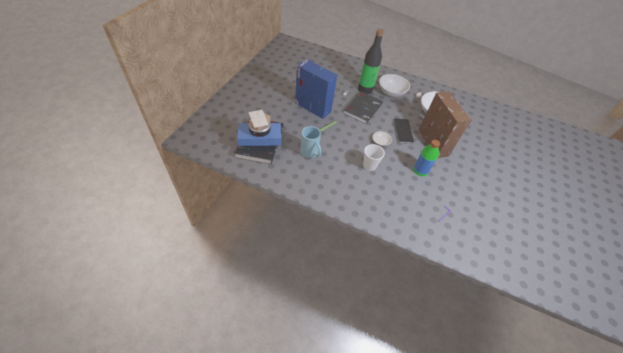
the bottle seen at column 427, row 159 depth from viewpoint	1.19 meters
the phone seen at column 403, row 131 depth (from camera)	1.41 meters
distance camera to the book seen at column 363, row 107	1.47 meters
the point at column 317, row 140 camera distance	1.22 meters
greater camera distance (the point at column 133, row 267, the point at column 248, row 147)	the point at column 133, row 267
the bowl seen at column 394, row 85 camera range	1.61 meters
